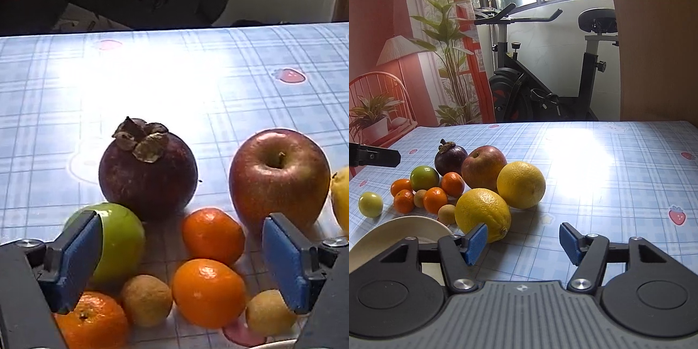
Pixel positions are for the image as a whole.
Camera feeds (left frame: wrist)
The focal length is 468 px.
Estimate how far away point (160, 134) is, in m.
0.273
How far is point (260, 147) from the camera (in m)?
0.277
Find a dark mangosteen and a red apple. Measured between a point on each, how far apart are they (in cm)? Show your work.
Dark mangosteen: at (147, 166), depth ≈ 26.7 cm
Red apple: at (278, 178), depth ≈ 25.8 cm
Gap across the image ≈ 7.4 cm
Depth gap = 26.7 − 25.8 = 0.9 cm
Straight-line distance = √(gap across the image² + depth gap²) = √(7.4² + 0.9²) = 7.5 cm
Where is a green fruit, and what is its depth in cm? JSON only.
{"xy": [121, 241], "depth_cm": 23.8}
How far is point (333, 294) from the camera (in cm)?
7.8
